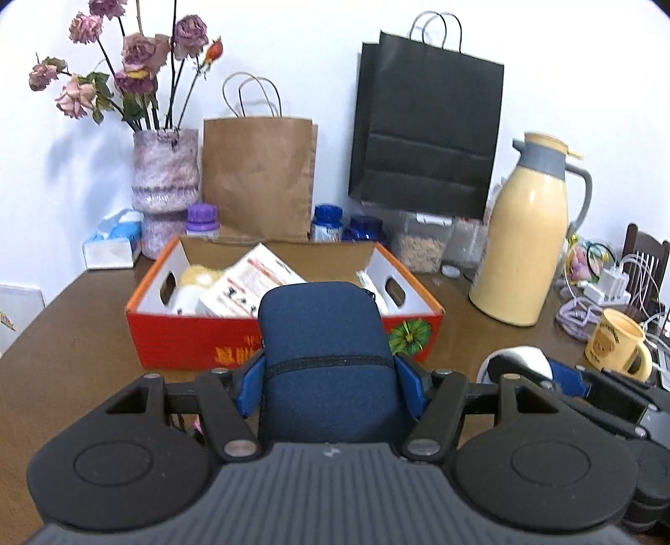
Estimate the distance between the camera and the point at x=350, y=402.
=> 11.6 cm
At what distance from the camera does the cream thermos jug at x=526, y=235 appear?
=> 41.5 cm
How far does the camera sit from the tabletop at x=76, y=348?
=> 27.9 cm
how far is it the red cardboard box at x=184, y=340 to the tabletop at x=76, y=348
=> 17.4 cm
